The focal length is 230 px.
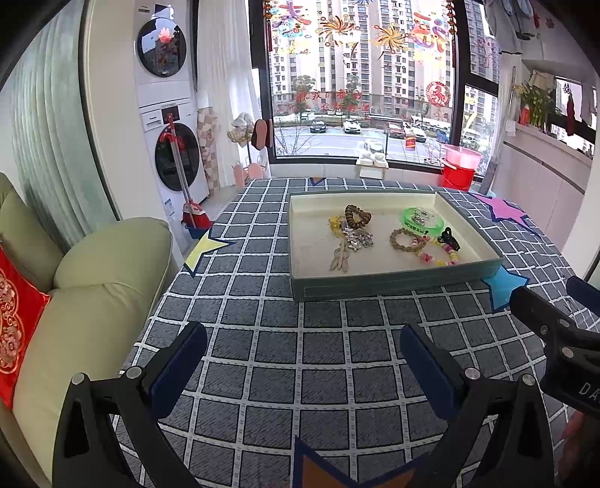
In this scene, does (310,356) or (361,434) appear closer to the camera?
(361,434)

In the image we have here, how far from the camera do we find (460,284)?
0.24 meters

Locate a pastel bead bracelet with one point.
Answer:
[443,255]

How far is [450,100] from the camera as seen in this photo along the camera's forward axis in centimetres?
140.2

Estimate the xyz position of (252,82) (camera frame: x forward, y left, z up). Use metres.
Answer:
(1.499, 0.419, 1.449)

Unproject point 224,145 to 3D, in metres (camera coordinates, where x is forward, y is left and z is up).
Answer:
(1.717, 0.662, 0.939)

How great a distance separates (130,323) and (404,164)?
85.20 inches

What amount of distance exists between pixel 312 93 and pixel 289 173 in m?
0.79

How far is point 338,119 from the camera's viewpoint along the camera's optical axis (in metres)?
1.78

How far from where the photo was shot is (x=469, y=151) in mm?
1482

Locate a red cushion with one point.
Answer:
[14,322]

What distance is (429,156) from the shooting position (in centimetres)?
179.5

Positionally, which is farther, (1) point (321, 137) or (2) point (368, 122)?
(1) point (321, 137)

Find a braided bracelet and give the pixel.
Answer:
(406, 240)

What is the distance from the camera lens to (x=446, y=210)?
1.188 ft

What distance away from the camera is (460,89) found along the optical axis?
4.180ft

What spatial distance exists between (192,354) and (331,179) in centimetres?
49.0

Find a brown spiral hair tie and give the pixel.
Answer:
[357,216]

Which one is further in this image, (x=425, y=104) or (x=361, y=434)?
(x=425, y=104)

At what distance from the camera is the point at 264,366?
18.5 centimetres

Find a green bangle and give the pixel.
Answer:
(421, 223)

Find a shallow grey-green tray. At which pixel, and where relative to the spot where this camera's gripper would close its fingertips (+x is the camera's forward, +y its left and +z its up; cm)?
(394, 291), offset (10.9, -10.2, -0.3)

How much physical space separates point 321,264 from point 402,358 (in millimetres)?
148
